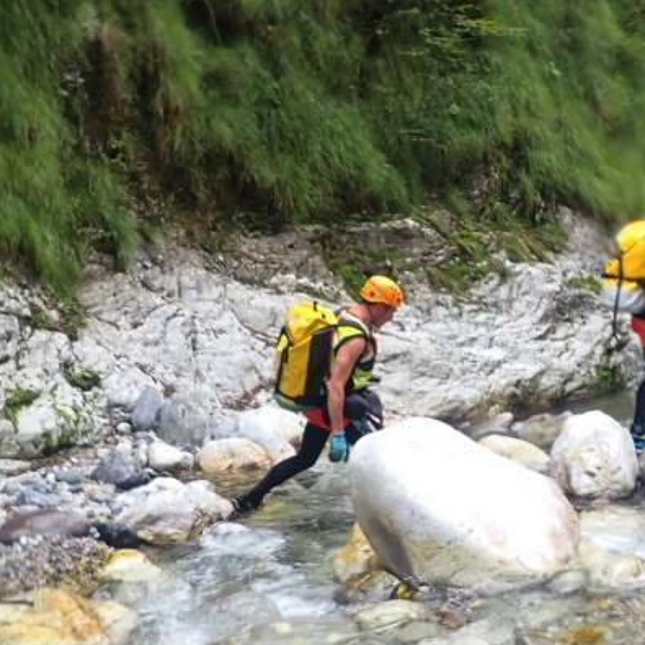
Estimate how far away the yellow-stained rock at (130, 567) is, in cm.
512.1
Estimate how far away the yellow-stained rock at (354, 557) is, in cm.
542.6
